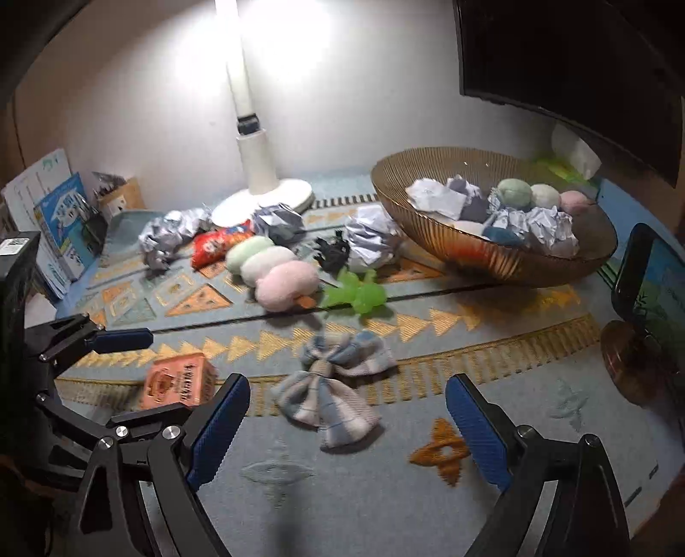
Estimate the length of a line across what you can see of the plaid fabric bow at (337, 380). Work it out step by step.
Physical size ~ 6.4 cm
Endpoints: (304, 350), (379, 418)
Size in the image = sqrt((379 - 304)**2 + (418 - 350)**2) = 101 px
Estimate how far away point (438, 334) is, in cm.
18.4
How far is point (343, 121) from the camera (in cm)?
36.3
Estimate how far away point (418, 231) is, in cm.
18.4
